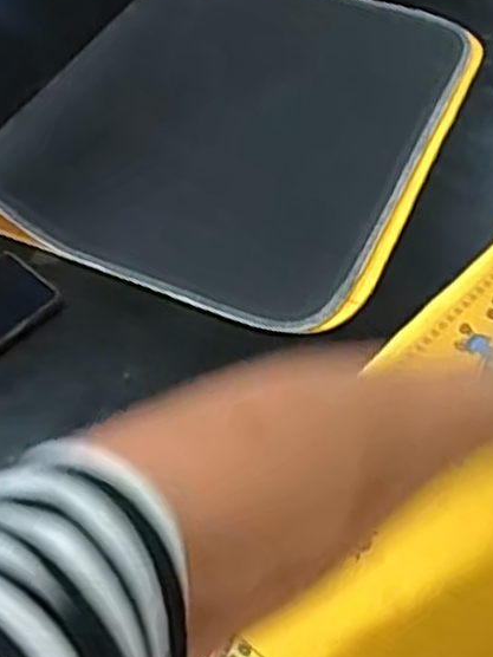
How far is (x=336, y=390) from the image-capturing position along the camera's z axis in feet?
1.173

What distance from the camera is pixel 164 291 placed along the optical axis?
73.9cm

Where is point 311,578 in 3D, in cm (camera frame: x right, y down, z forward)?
(2.6, 10.0, 36.1)

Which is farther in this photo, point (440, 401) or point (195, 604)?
point (440, 401)

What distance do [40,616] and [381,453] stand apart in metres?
0.156

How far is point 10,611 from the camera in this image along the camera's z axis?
0.255 m

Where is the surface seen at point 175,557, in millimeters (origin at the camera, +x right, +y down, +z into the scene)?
(-24, 76, 301)

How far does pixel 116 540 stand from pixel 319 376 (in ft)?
0.373

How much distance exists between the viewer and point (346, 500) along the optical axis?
1.167 feet

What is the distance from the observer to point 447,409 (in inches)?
15.11

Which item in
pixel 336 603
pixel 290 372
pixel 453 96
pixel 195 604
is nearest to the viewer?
pixel 195 604

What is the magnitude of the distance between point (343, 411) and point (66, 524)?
123 mm

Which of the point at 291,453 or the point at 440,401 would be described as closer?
the point at 291,453

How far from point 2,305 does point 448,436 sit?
1.482 feet

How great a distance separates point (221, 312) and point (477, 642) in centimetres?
32.0

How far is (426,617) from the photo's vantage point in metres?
0.543

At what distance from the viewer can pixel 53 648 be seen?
25.5 cm

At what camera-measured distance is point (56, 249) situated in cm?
77.3

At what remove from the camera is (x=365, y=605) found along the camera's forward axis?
0.545 metres

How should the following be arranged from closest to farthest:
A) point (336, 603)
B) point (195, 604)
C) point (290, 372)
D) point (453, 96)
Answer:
point (195, 604) → point (290, 372) → point (336, 603) → point (453, 96)

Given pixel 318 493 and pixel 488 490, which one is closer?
pixel 318 493

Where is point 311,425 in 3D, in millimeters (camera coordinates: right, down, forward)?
(26, 38, 346)
